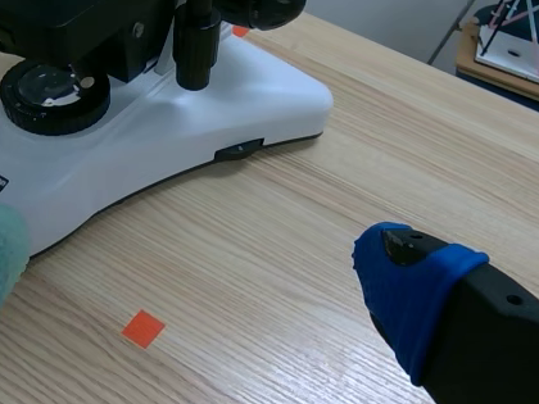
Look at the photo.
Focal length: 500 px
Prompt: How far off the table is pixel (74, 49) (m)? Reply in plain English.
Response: It's 0.174 metres up.

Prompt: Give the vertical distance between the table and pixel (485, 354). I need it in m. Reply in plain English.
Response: It's 0.217 metres up.

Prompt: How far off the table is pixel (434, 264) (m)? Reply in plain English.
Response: Its height is 0.216 metres.

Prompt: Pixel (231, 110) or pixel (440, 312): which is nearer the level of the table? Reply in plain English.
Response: Pixel (231, 110) is lower.

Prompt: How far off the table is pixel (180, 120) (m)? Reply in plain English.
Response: It's 0.055 metres up.

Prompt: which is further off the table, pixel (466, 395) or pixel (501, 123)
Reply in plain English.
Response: Pixel (466, 395) is higher.

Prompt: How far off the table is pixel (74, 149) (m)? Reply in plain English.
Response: Its height is 0.068 metres.

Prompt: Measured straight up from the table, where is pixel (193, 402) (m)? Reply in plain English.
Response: Its height is 0.000 metres.

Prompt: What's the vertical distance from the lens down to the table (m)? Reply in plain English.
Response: It's 0.294 metres up.

